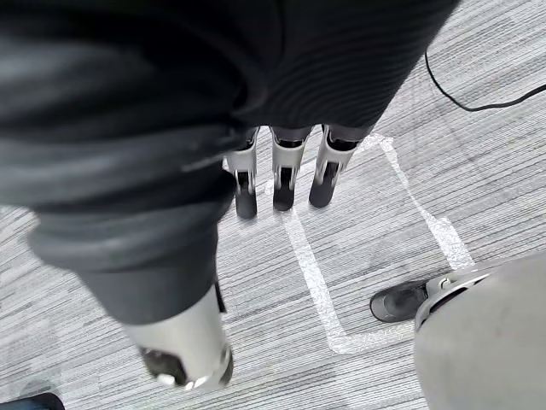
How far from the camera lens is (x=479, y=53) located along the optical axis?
1.817 ft

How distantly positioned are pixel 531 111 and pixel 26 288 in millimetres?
1490

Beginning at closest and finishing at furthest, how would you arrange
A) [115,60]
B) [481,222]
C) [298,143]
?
[115,60], [298,143], [481,222]

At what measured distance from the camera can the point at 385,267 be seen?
52.6 cm

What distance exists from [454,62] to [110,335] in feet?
3.597

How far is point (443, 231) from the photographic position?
509mm

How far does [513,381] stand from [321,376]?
0.489m

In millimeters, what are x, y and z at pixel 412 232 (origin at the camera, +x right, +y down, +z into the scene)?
(300, 37, 524)

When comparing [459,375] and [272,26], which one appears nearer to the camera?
[272,26]

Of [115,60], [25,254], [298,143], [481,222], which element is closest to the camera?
[115,60]

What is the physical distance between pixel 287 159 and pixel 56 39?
0.385 ft

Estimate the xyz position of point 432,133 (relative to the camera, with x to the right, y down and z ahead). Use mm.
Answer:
(360, -175, 551)

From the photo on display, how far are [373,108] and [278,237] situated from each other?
0.535m

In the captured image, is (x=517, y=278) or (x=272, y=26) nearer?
(x=272, y=26)

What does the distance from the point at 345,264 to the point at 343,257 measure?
0.015 metres

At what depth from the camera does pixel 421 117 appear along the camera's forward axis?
0.565 m

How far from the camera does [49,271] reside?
85.2 centimetres

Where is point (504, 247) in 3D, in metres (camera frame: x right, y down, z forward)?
(0.446, 0.061, 0.474)

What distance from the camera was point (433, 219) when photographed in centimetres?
51.8

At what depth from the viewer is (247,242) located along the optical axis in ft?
2.059

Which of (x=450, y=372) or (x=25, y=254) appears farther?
(x=25, y=254)

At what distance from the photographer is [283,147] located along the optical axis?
0.439ft

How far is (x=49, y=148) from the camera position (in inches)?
1.60
